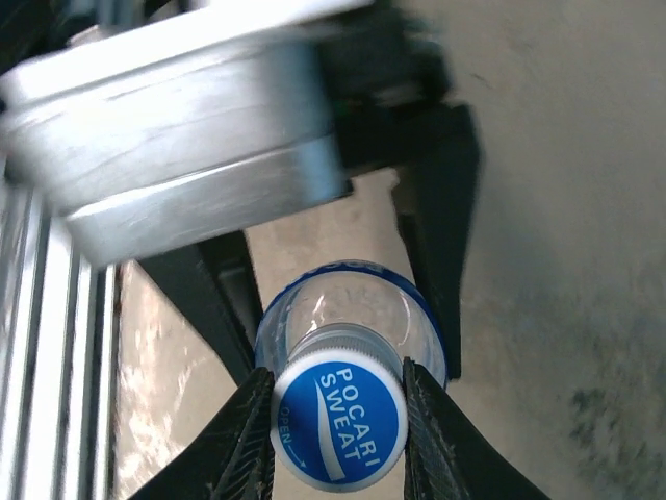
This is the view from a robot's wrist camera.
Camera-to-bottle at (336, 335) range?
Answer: Around 91 mm.
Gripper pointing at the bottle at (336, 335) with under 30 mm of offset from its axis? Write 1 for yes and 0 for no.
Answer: 1
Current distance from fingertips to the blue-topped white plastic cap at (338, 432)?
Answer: Close to 14 mm.
